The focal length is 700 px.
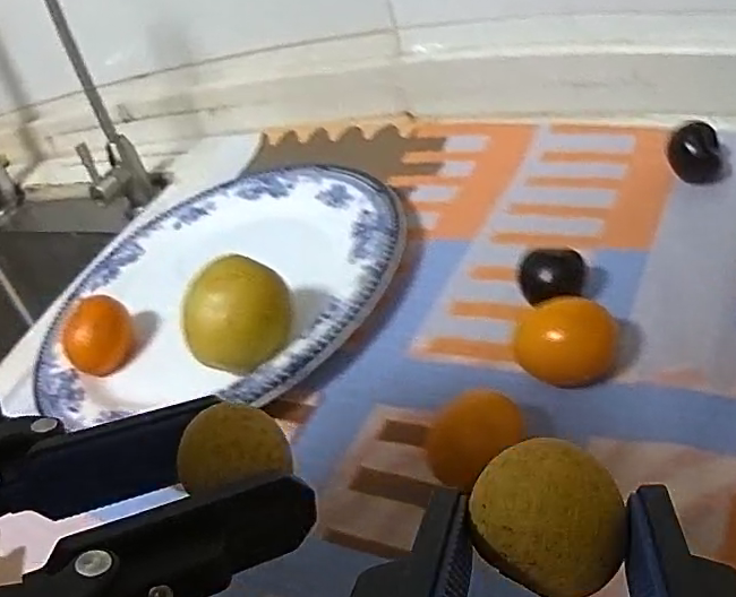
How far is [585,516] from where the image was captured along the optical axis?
0.102 metres

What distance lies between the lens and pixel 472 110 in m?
0.437

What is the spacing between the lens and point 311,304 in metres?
0.324

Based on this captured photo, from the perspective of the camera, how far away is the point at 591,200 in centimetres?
32.6

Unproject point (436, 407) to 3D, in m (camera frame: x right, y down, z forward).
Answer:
(0.025, 0.041, 0.258)

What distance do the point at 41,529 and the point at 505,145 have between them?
317 millimetres

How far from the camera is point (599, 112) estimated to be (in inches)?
15.41

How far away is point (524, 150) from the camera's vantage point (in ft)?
1.245

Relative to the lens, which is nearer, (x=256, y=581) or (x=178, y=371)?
(x=256, y=581)

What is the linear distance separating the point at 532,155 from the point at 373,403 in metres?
0.181

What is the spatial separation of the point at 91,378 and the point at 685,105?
358 mm

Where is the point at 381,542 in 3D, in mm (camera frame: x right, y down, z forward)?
(2, 79, 220)

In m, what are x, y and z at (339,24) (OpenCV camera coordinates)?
(-0.027, -0.189, 0.461)

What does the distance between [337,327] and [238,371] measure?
4.8 centimetres

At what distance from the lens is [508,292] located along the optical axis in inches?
11.58

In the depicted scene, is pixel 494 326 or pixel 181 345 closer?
pixel 494 326

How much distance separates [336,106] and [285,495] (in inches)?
15.60

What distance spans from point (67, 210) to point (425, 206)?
39.8 centimetres

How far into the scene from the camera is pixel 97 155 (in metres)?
0.660

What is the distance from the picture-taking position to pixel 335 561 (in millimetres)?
220

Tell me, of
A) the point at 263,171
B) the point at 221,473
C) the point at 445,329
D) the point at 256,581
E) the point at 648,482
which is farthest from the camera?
the point at 263,171

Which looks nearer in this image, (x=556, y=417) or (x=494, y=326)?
(x=556, y=417)

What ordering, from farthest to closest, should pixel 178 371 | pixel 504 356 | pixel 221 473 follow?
pixel 178 371
pixel 504 356
pixel 221 473
